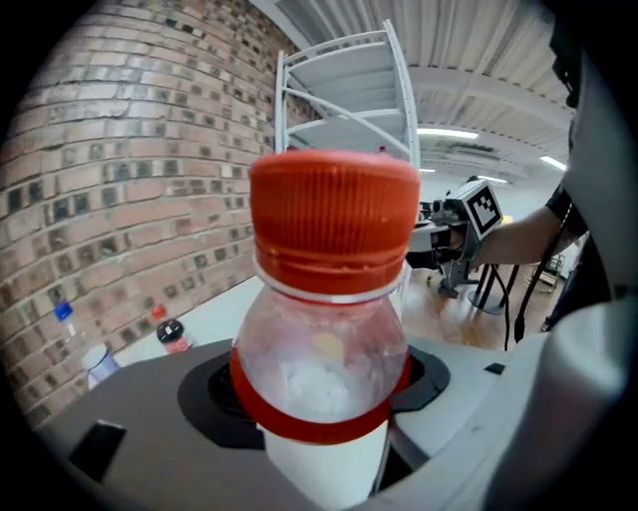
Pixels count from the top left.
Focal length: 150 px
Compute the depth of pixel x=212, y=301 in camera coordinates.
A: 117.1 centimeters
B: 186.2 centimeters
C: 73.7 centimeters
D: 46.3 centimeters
D
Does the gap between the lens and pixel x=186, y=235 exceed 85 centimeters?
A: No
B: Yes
A
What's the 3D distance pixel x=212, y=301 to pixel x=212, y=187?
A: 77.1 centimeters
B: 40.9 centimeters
B
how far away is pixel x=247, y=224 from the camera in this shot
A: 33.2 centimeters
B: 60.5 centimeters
B
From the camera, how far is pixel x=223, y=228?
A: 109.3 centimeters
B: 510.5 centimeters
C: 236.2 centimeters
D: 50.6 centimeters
D
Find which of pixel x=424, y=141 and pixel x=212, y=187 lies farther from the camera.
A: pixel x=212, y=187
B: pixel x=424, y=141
B
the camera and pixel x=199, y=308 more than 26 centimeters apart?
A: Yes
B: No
A
